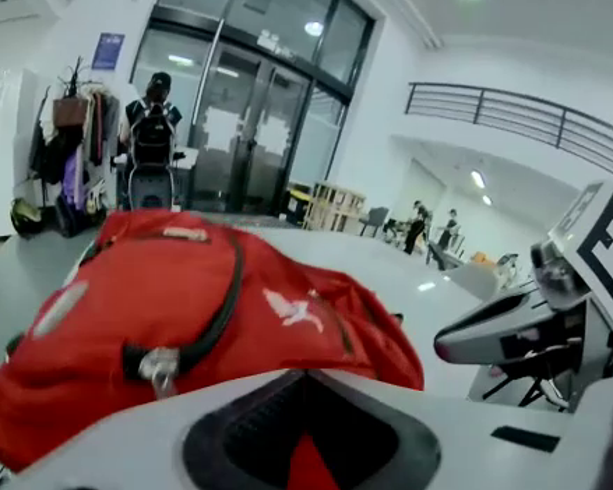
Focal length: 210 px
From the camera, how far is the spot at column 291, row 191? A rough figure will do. About 375 centimetres.
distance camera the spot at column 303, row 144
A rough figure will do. Estimated at 361 centimetres.
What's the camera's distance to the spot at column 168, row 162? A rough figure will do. Depth: 138 centimetres.
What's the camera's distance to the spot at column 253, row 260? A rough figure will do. It's about 24 centimetres away.
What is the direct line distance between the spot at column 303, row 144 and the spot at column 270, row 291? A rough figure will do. That's roughly 384 centimetres.
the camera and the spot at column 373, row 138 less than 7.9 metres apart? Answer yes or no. yes
